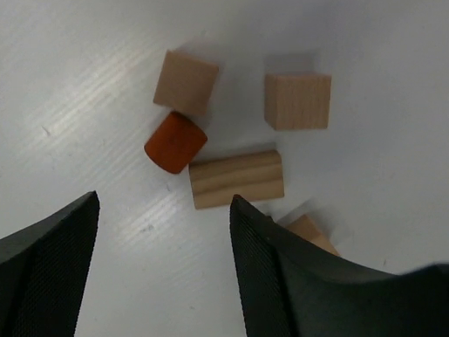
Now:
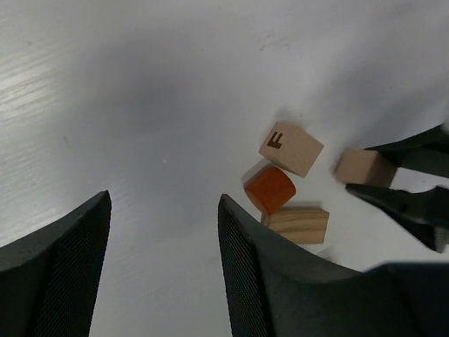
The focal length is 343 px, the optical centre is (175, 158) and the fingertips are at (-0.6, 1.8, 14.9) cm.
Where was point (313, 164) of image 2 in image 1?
[210, 97]
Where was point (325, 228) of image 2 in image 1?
[281, 176]
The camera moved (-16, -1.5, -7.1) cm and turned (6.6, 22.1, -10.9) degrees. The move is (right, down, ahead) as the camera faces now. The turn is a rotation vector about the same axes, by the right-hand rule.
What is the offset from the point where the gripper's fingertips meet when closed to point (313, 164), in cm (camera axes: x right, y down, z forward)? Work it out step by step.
Match in image 1: (210, 97)
Lens distortion: small
Without the rotation = (210, 97) rotated by (-6.6, -22.1, 10.9) degrees = (84, 131)
Disparity in x = 84 - 313 = -229 px
Pixels from centre = 84 - 175 = -91 px
Depth = (focal length * move right - pixels from centre * move ahead) / disparity = (343 * (-16) - (-91) * (-7.1)) / (-229) = (-5488 - 646.1) / (-229) = -6134.1 / (-229) = 26.8 cm
Right of the camera = (x - centre x) * depth / focal length = (313 - 175) * 26.8 / 343 = 10.8 cm
Down from the camera = (y - centre y) * depth / focal length = (164 - 158) * 26.8 / 343 = 0.5 cm
From the fingertips = (right, down, depth) - fingertips = (10.8, 0.5, 26.8) - (-0.6, 1.8, 14.9) = (11.4, -1.3, 11.9) cm
If I closed now, would that point be between the fingertips? no
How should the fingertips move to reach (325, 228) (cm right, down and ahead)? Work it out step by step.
Match in image 1: (281, 176)
Lens distortion: small
Without the rotation = (281, 176) rotated by (-6.6, -22.1, 10.9) degrees = (138, 222)
Disparity in x = 138 - 325 = -187 px
Pixels from centre = 138 - 175 = -37 px
Depth = (focal length * move right - pixels from centre * move ahead) / disparity = (343 * (-16) - (-37) * (-7.1)) / (-187) = (-5488 - 262.7) / (-187) = -5750.7 / (-187) = 30.8 cm
Right of the camera ~ 13.6 cm
Down from the camera ~ 6.3 cm
From the fingertips = (right, down, depth) - fingertips = (13.6, 6.3, 30.8) - (-0.6, 1.8, 14.9) = (14.2, 4.5, 15.9) cm
If I closed now, would that point be between the fingertips? no
